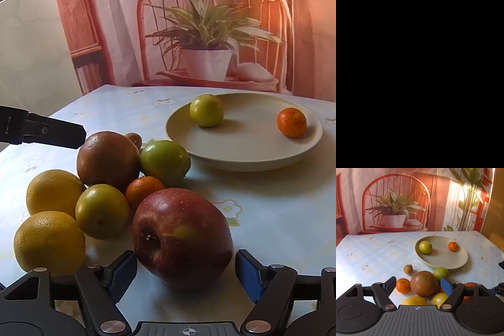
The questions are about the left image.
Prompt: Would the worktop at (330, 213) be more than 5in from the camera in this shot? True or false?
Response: true

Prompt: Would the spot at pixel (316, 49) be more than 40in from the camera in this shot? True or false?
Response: false

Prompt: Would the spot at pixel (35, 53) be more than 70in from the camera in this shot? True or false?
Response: false

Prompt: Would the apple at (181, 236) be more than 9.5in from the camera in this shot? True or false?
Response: false

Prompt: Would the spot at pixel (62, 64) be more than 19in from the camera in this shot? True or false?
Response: true

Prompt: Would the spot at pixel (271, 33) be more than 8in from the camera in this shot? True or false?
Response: true

